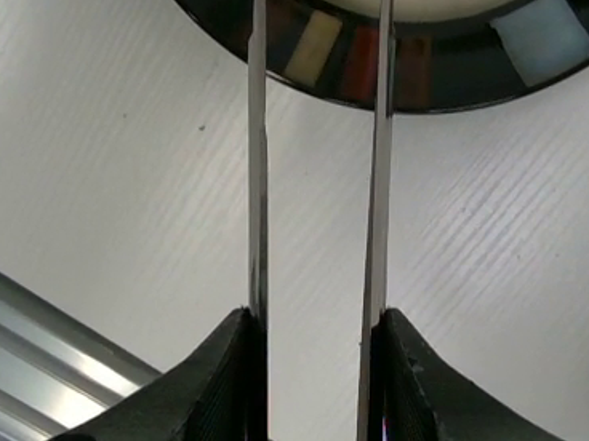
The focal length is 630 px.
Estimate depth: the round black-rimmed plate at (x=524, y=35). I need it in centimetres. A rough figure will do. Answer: 22 centimetres
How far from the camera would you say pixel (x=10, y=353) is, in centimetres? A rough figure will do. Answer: 29 centimetres
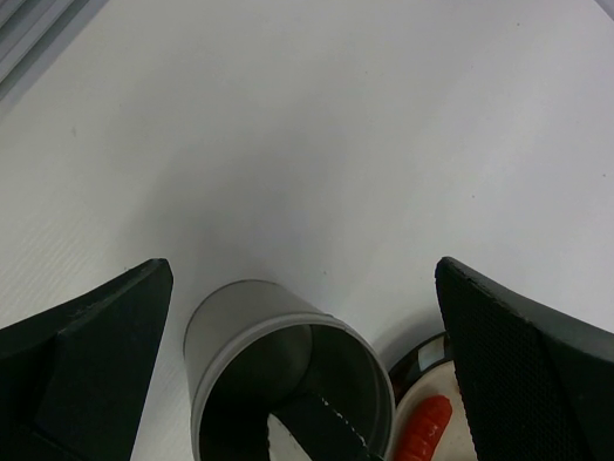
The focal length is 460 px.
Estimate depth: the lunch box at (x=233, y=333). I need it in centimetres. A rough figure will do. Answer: 24 centimetres
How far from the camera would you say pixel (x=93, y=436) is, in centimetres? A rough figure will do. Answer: 10 centimetres
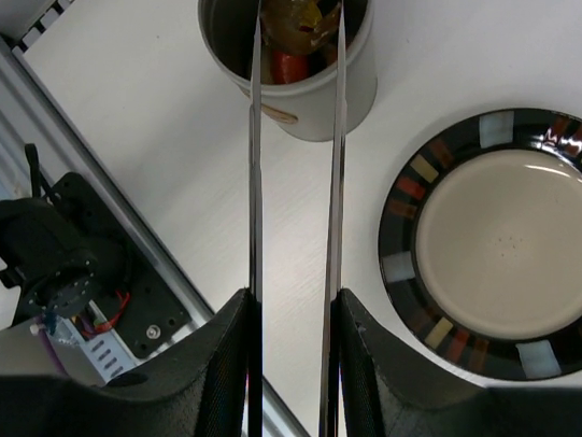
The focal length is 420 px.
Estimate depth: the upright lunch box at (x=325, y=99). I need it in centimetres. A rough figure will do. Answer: 28 centimetres
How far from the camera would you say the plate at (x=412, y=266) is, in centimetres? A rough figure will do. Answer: 36 centimetres
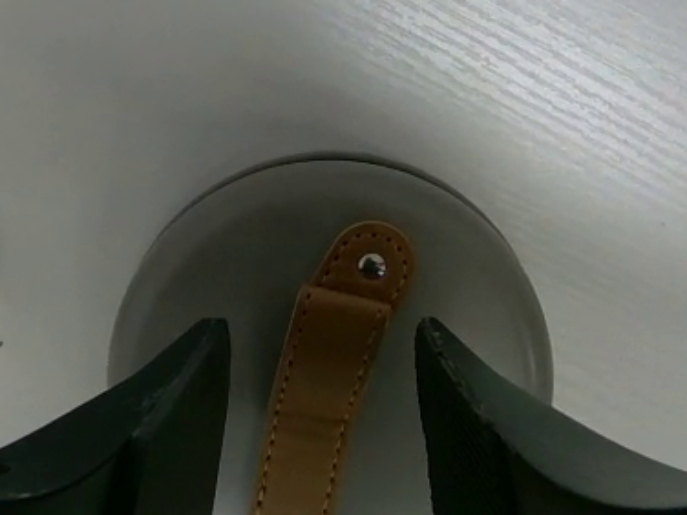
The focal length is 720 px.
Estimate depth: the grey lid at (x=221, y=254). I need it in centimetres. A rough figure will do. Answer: 16 centimetres
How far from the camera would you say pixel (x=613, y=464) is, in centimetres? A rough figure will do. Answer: 8 centimetres
